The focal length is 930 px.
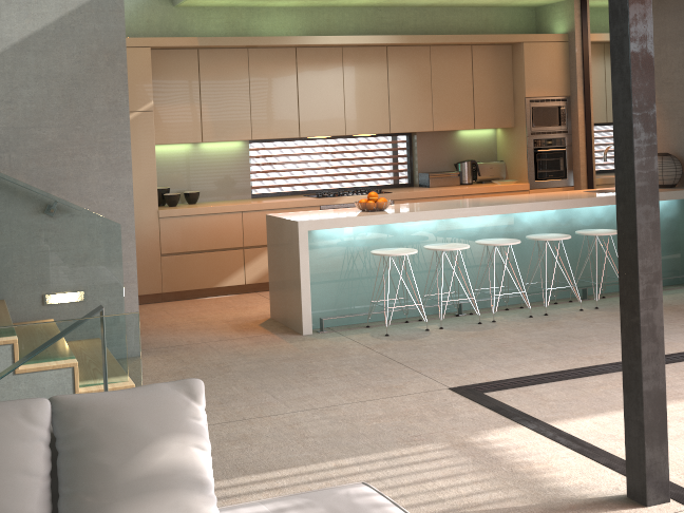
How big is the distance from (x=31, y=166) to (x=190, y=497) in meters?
4.30

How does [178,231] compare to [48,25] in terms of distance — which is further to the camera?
[178,231]

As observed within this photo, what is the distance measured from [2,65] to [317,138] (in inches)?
177

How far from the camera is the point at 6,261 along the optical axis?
5.25m

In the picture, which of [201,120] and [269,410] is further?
[201,120]

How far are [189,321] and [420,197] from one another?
310cm

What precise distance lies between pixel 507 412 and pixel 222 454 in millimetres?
1621

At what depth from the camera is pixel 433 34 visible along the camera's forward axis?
10.6 metres

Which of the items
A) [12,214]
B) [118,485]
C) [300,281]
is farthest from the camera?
[300,281]

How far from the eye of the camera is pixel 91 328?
3.38m

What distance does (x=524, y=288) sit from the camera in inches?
308

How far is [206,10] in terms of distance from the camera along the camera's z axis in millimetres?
9509

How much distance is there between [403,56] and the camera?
10.0 metres

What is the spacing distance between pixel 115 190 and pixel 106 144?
0.35 m

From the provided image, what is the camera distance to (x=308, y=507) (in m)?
3.16

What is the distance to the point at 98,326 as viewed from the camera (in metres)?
3.39

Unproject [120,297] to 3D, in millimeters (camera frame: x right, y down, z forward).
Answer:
(-1312, 241, 5529)

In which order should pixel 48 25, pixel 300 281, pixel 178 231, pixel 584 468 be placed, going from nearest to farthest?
pixel 584 468 < pixel 48 25 < pixel 300 281 < pixel 178 231

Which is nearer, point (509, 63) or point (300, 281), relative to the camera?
point (300, 281)

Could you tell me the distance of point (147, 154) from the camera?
883 centimetres

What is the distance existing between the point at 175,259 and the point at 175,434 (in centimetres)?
635

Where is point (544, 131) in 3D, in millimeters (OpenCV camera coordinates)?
(2274, -1413, 10564)

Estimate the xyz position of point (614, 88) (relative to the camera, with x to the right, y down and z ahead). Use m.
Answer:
(1.14, -0.71, 3.93)
